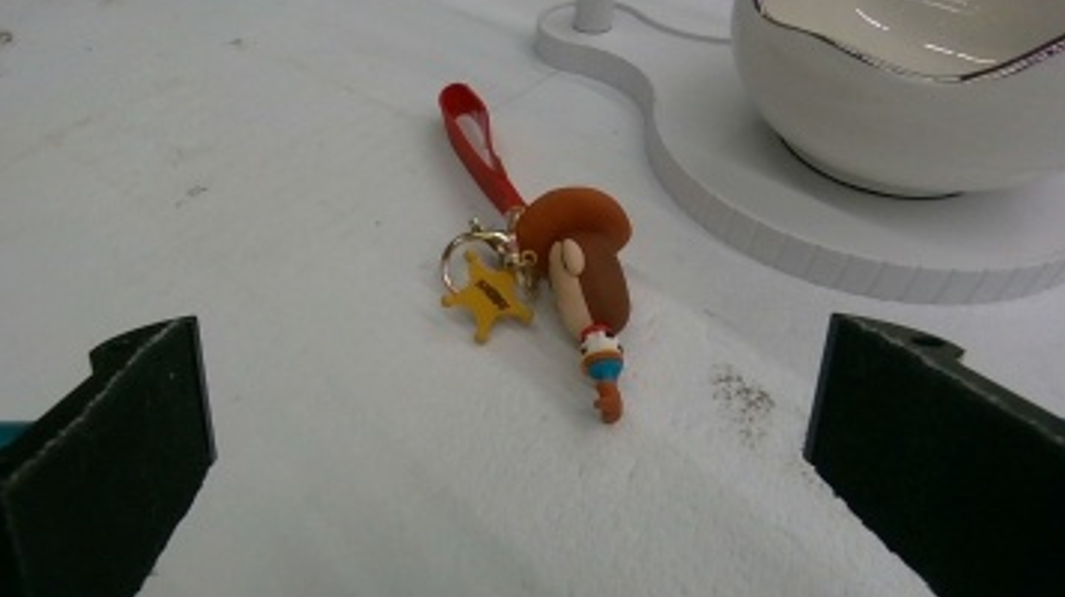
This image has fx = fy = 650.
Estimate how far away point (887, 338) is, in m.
0.08
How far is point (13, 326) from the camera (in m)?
0.22
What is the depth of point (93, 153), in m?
0.30
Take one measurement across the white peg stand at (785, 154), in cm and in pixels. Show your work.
Real size ≈ 23.6 cm
Endpoints: (538, 34), (1053, 285)
Size in pixels = √((1053 − 538)² + (285 − 34)²) = 573 px
